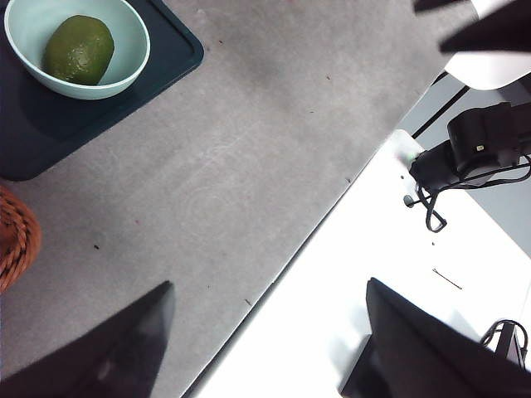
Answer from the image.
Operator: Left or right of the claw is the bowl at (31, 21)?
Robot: From the hand's current position, the bowl is to the left.
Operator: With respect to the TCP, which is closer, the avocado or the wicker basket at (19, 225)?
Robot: Of the two candidates, the avocado and the wicker basket, the one nearest the TCP is the wicker basket.
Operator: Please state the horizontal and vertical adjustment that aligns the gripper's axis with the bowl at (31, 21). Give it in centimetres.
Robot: The in-plane displacement from the gripper axis to the bowl at (31, 21) amounts to 22.6cm to the left and 10.5cm up.
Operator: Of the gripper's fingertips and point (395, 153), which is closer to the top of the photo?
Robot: Point (395, 153) is nearer the top of the photo than the gripper's fingertips.
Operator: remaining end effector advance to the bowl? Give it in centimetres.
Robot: In the gripper's forward direction, the gap from the tips to the bowl measures 28.5cm.
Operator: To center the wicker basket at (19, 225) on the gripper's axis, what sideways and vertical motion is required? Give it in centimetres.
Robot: Aligning the claw with the wicker basket at (19, 225) in the end effector's frame takes 18.6cm to the left and 4.4cm down.
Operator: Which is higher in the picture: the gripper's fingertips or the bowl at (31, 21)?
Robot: The bowl at (31, 21) is higher in the picture.
